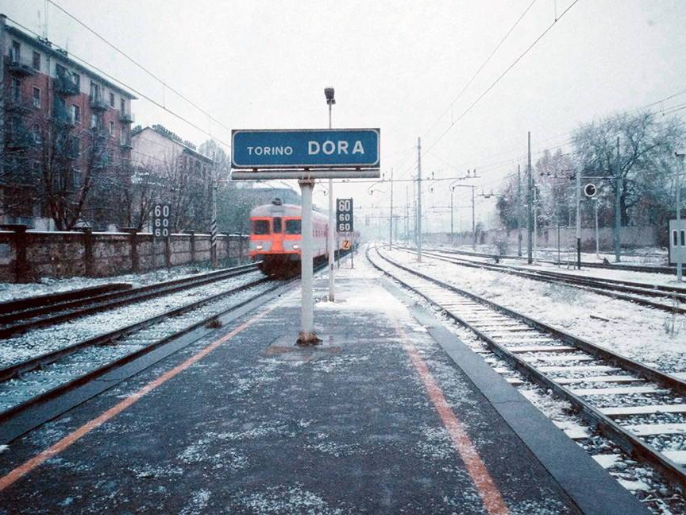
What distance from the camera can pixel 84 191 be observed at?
2511cm

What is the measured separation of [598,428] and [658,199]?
53.9 meters

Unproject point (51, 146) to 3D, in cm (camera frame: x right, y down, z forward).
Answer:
(-1499, -569, 2491)

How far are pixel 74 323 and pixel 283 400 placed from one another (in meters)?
7.37

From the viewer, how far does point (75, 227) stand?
24.9m

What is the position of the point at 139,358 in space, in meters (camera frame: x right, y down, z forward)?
(-2.92, 1.44, 6.94)

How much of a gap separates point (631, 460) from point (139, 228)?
1206 inches

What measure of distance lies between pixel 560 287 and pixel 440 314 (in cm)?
548

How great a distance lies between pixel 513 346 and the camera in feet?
24.7

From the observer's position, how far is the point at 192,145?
7155 centimetres

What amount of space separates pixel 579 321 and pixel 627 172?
152ft

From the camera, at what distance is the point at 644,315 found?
9947 millimetres

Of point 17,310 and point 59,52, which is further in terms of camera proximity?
point 59,52

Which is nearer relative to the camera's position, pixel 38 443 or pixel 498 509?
pixel 498 509

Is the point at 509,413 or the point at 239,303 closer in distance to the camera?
the point at 509,413

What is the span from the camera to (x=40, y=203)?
1211 inches

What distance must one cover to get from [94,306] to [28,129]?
22.3m

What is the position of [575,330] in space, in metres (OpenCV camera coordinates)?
(4.28, 1.34, 8.74)

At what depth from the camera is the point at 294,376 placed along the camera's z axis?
586cm

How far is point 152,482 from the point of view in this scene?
3.28 meters

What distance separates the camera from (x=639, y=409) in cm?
462

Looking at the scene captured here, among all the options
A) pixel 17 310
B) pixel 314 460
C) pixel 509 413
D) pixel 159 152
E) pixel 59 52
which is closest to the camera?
pixel 314 460

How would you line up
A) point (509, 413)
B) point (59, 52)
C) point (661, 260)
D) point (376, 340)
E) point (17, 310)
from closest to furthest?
point (509, 413)
point (376, 340)
point (17, 310)
point (661, 260)
point (59, 52)
